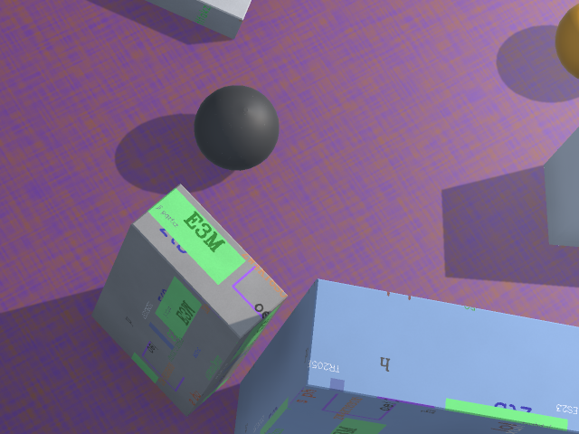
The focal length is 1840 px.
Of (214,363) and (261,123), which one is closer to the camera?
(214,363)

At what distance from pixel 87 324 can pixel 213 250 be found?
0.169 meters

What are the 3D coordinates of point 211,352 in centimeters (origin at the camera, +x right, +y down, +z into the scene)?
(-4.5, 7.8, 106.8)

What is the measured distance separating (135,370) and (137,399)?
0.063 ft

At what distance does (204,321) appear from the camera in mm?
1047

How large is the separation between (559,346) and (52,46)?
42.3cm

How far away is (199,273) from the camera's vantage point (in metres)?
1.033

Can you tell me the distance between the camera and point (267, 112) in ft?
3.954

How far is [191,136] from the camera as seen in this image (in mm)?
1244

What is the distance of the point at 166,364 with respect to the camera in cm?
113.6

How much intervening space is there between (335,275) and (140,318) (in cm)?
16.7

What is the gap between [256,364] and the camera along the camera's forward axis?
1.140 meters

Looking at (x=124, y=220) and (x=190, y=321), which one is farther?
(x=124, y=220)

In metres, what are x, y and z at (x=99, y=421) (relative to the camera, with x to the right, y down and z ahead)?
(-0.119, 0.128, 1.155)

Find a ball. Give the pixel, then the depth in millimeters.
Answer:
(236, 127), 1194 millimeters

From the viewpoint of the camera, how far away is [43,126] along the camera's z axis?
1.221 meters

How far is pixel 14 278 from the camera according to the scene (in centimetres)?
117.7
